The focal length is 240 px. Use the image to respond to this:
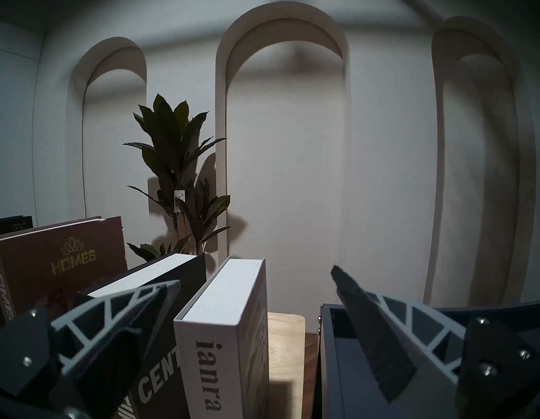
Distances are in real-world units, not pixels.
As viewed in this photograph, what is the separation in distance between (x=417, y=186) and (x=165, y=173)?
140.7 cm

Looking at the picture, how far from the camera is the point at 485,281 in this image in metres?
1.450

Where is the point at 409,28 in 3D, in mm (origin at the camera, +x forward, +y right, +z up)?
(1208, 830, 1071)

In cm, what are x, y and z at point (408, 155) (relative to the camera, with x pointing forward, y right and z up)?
(128.7, 77.2, 30.5)

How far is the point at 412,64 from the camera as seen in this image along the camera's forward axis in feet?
4.042

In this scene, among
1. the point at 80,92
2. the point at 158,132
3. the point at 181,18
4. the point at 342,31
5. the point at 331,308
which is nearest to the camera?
the point at 331,308

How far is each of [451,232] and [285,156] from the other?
1.213 m

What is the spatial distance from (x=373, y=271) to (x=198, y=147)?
49.87 inches

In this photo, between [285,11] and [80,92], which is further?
[80,92]

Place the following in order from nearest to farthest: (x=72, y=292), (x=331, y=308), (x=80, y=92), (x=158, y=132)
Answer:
(x=72, y=292)
(x=331, y=308)
(x=158, y=132)
(x=80, y=92)

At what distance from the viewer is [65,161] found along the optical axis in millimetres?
1602

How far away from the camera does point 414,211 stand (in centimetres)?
130.9

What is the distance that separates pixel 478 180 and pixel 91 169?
2893 mm

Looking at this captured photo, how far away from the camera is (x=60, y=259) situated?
223 millimetres

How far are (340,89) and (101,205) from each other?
2009mm

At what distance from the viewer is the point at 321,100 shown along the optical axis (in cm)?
149.8

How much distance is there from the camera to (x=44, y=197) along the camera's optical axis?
1.649 m

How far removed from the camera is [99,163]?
5.760 feet

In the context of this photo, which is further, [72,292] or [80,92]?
[80,92]

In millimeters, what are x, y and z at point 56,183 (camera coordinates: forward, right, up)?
(1621, -1719, 225)

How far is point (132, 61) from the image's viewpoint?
163.4 cm

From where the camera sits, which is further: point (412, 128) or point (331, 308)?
point (412, 128)

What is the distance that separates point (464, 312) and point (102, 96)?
7.913 ft
